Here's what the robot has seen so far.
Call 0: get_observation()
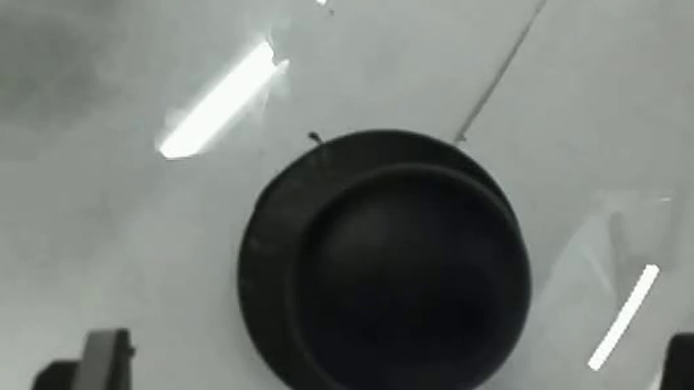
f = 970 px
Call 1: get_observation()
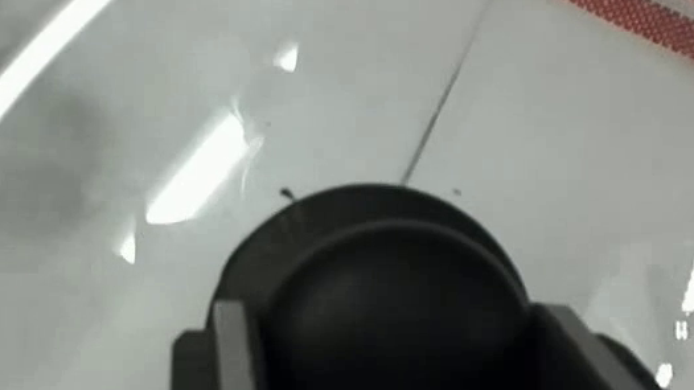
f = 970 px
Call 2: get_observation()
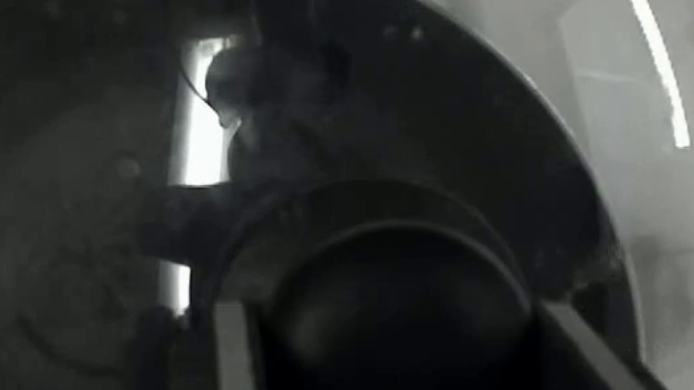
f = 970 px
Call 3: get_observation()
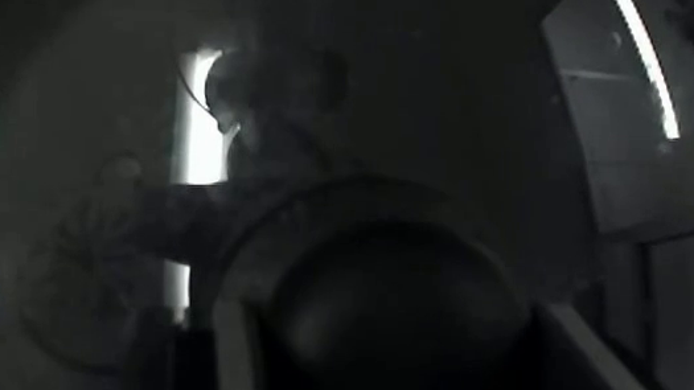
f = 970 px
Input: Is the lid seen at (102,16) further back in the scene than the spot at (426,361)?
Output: yep
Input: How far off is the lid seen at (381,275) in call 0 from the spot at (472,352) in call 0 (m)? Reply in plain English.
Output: In the real scene, the spot at (472,352) in call 0 and the lid seen at (381,275) in call 0 are separated by 0.024 m, point to point.
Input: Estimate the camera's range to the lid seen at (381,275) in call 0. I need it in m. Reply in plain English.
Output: The lid seen at (381,275) in call 0 has a depth from the camera of 0.192 m.
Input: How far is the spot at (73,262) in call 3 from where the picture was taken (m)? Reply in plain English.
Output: As far as I can tell, the spot at (73,262) in call 3 is 0.200 m from the camera.
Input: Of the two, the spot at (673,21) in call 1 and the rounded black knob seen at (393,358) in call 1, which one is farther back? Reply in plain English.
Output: Seen from the camera, of the spot at (673,21) in call 1 and the rounded black knob seen at (393,358) in call 1 the further one is the spot at (673,21) in call 1.
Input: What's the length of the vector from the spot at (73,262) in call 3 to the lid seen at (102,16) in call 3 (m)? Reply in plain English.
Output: The segment joining the spot at (73,262) in call 3 and the lid seen at (102,16) in call 3 has a length of 0.052 m.
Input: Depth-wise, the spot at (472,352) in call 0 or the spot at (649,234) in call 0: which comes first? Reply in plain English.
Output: In the comparison between the spot at (472,352) in call 0 and the spot at (649,234) in call 0, the closer to the camera is the spot at (472,352) in call 0.
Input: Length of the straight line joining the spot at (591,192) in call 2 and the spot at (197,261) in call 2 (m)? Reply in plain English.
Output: The 3D distance between the spot at (591,192) in call 2 and the spot at (197,261) in call 2 comes to 0.088 m.
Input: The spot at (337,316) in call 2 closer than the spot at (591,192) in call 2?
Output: yep
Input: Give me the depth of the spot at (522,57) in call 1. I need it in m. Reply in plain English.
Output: The camera sees the spot at (522,57) in call 1 at a depth of 0.288 m.
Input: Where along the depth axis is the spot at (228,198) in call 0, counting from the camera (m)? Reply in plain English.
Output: Relative to the camera, the spot at (228,198) in call 0 sits at a depth of 0.234 m.
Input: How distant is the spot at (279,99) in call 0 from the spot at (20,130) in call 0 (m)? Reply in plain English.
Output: Straight-line distance, the spot at (20,130) in call 0 to the spot at (279,99) in call 0: 0.062 m.
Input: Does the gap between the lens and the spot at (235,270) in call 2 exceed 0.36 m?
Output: nope
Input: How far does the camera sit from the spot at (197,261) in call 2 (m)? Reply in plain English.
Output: The picture puts the spot at (197,261) in call 2 at a depth of 0.205 m.
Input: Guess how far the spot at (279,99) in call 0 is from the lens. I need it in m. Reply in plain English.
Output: Relative to the camera, the spot at (279,99) in call 0 sits at a depth of 0.235 m.
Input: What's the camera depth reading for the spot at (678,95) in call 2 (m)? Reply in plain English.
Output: From where the picture was taken, the spot at (678,95) in call 2 is about 0.388 m away.
